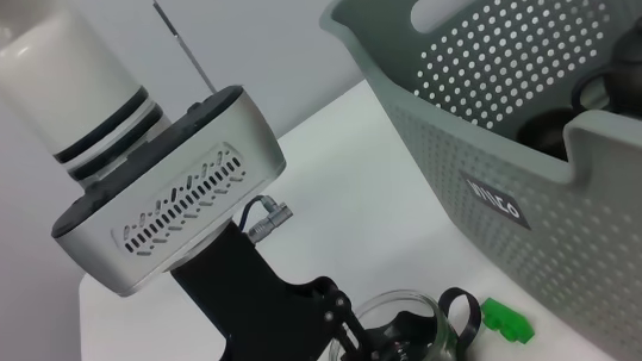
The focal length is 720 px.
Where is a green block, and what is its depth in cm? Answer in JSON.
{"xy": [499, 318], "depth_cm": 43.5}
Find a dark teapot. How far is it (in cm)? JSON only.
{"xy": [627, 74], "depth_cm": 52.9}
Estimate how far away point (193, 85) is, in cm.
80.2
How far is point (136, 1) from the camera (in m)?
0.758
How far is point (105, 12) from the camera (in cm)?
74.9
